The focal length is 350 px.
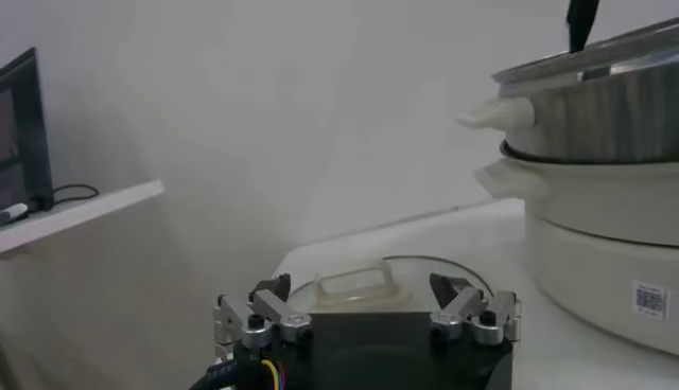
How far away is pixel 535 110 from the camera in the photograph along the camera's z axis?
0.265 m

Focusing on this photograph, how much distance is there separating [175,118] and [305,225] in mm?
328

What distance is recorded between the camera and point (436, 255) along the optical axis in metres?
0.497

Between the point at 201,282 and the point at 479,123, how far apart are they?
2.284 ft

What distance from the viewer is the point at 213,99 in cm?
65.5

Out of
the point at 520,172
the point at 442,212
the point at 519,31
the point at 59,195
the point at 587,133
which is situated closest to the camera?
the point at 587,133

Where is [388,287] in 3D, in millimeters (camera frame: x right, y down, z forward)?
(50, 97, 377)

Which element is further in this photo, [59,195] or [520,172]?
[59,195]

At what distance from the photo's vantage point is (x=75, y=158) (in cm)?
73.5

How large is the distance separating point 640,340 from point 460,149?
0.409m

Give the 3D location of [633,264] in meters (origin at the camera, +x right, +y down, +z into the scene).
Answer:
(0.201, 0.046, 0.238)

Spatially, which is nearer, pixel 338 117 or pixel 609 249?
pixel 609 249

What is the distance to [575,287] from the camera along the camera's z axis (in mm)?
286

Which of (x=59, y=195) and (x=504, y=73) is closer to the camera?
(x=504, y=73)

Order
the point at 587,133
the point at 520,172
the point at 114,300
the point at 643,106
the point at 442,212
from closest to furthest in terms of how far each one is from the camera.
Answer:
the point at 643,106 < the point at 587,133 < the point at 520,172 < the point at 442,212 < the point at 114,300

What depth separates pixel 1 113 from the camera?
2.120ft

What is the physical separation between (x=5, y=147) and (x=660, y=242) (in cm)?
94.0

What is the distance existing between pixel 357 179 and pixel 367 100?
0.145 metres

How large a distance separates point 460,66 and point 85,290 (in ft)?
3.163

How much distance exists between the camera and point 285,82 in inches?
24.63

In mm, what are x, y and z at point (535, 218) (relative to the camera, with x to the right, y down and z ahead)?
(177, 19, 319)

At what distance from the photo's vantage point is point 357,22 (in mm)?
581

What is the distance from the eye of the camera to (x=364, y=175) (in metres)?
0.652
